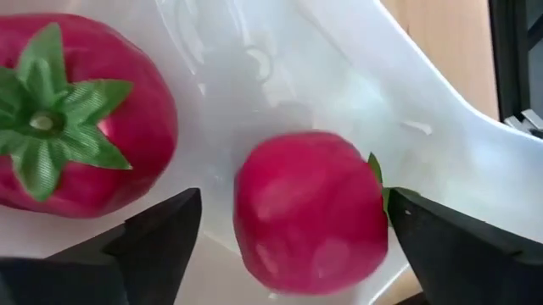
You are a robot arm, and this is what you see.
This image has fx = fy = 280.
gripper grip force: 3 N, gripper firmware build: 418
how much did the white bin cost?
can't tell from a photo
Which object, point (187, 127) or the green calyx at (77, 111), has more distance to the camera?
point (187, 127)
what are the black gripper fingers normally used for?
They're used to grasp and hold objects so they can be picked up and moved.
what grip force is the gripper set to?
The gripper's grip force is 3 N.
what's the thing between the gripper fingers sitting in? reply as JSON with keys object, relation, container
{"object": "round red fruit", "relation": "in", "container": "white plastic bin"}
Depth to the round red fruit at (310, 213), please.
10.2 cm
